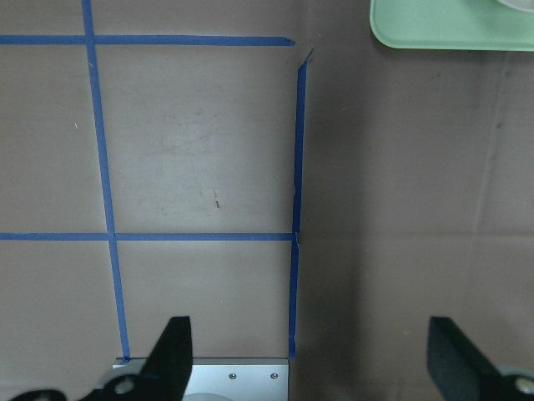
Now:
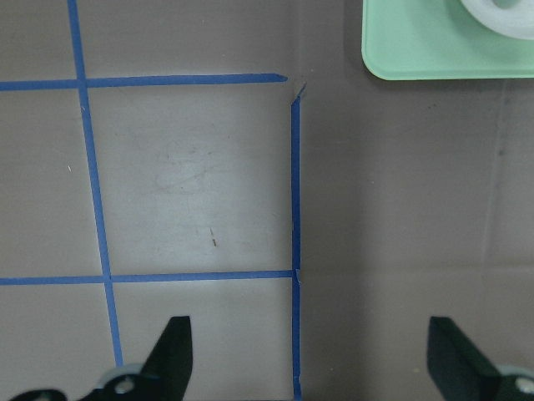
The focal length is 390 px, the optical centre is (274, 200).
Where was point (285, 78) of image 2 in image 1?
[293, 43]
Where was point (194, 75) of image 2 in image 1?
[203, 36]
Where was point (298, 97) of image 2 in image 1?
[305, 62]
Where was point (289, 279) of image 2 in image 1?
[289, 242]
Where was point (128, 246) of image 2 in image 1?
[133, 205]
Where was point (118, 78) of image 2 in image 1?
[127, 36]
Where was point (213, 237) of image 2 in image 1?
[216, 199]
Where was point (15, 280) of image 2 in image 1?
[20, 235]
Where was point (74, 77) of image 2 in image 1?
[82, 33]
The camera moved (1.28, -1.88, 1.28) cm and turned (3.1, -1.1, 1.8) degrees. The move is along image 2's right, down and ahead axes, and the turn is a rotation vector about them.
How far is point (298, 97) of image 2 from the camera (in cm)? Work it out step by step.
Match in image 1: (305, 62)
Lens distortion: small
Corrected for the turn = (305, 62) rotated by (-3.1, 1.1, -1.8) degrees = (308, 84)
Parallax in y = 84 − 97 = -13 px
Pixels from centre = 84 − 200 = -116 px
Depth = (focal length × move down − pixels from centre × move ahead) / parallax = (390 × (-1.88) − (-116) × 1.28) / (-13) = (-733.2 − (-148.48)) / (-13) = -584.72 / (-13) = 45.0 cm
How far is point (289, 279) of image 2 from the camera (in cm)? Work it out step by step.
Match in image 1: (289, 242)
Lens distortion: small
Corrected for the turn = (289, 242) rotated by (-3.1, 1.1, -1.8) degrees = (298, 263)
Parallax in y = 263 − 279 = -16 px
Pixels from centre = 263 − 200 = 63 px
Depth = (focal length × move down − pixels from centre × move ahead) / parallax = (390 × (-1.88) − 63 × 1.28) / (-16) = (-733.2 − 80.64) / (-16) = -813.84 / (-16) = 50.9 cm
